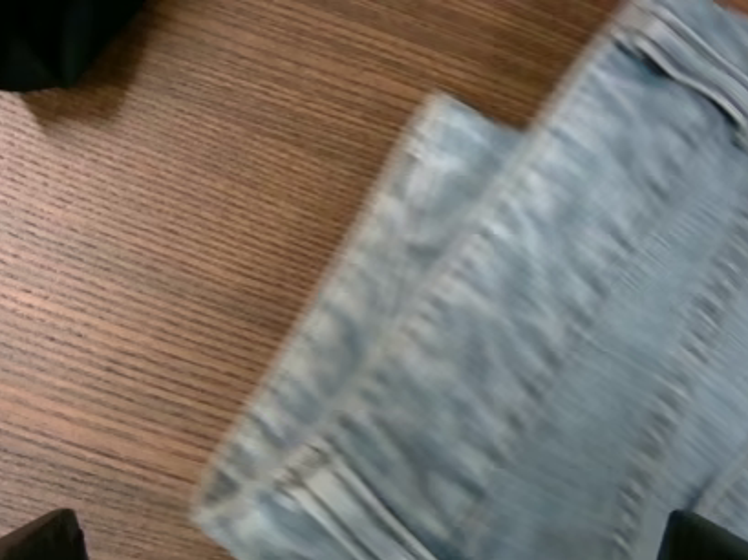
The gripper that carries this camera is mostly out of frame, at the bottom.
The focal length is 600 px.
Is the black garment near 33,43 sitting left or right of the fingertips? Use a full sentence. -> Measured against the claw, the black garment near 33,43 lies left.
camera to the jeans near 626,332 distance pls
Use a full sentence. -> Along the camera's viewing axis, the jeans near 626,332 are 7.2 in out.
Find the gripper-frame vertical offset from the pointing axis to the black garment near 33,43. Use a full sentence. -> The TCP, moving up or down in the gripper's own frame to center on the black garment near 33,43, needs to go 2.8 in up.
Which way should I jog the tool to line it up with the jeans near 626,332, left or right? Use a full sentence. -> Relative to the end effector, the jeans near 626,332 falls on the right.
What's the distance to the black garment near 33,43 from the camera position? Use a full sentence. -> Seen from the camera, the black garment near 33,43 lies at a depth of 5.5 in.
